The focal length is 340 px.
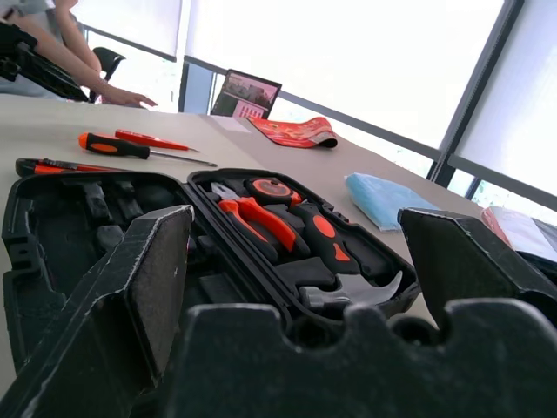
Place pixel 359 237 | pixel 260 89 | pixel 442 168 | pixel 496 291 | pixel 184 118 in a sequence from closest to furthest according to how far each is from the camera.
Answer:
pixel 496 291 → pixel 359 237 → pixel 184 118 → pixel 442 168 → pixel 260 89

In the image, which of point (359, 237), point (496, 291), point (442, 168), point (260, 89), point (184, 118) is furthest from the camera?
point (260, 89)

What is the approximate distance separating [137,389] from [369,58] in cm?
113.9

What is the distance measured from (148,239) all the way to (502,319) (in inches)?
2.42

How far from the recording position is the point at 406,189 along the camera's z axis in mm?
590

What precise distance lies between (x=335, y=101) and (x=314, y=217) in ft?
2.93

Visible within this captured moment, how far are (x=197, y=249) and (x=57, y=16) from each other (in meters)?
1.03

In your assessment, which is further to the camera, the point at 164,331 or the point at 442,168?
the point at 442,168

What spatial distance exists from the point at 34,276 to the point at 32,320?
34 mm

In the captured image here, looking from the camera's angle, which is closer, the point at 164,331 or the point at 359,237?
the point at 164,331

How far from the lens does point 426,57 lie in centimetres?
92.9

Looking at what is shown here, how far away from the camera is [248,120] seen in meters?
0.83

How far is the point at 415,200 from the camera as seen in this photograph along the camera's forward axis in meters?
0.56

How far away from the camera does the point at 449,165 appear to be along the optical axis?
3.010ft

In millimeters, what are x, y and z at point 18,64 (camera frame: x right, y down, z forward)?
(-322, -174, 424)

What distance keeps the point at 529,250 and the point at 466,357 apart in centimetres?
46.8

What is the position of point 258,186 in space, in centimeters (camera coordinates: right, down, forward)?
(-2.2, -2.1, 39.5)

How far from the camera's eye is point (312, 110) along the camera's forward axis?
1208 millimetres

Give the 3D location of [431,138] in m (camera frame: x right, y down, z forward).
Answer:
(0.418, -0.180, 0.943)

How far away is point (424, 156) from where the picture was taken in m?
0.95

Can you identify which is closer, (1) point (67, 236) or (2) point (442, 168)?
(1) point (67, 236)

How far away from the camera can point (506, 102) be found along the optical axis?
808 mm

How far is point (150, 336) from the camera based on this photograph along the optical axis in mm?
64
